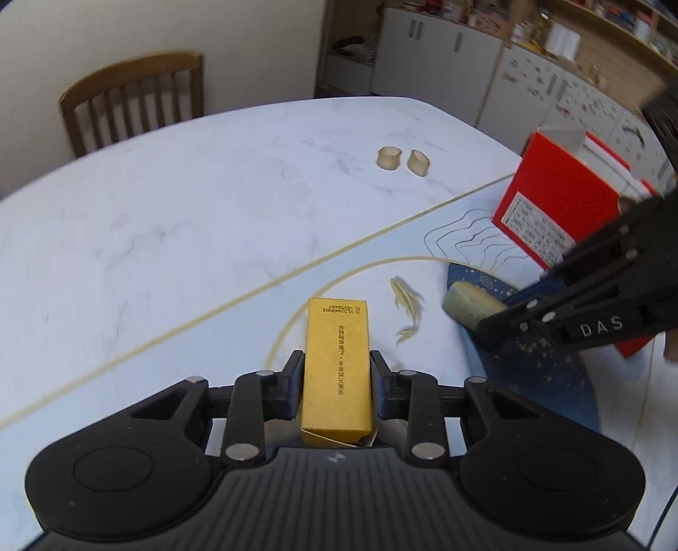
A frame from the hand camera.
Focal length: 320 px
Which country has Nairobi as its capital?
Kenya
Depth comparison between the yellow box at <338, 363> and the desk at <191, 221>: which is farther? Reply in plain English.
The desk, I'd say.
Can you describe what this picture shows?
A black gripper has a yellow carton between its jaws above a patterned white table, with a red box, another black robotic part and a few small objects nearby, and a wooden chair and cabinets behind.
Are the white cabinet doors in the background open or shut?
The white cabinet doors are shut.
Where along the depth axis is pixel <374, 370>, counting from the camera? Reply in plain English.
About 12.7 cm from the camera.
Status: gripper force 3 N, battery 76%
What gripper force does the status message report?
3 N
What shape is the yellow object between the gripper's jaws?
It is a long rectangular box.
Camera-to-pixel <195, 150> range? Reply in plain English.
It's roughly 30.5 cm from the lens.
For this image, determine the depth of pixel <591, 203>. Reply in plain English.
The depth is 19.5 cm.
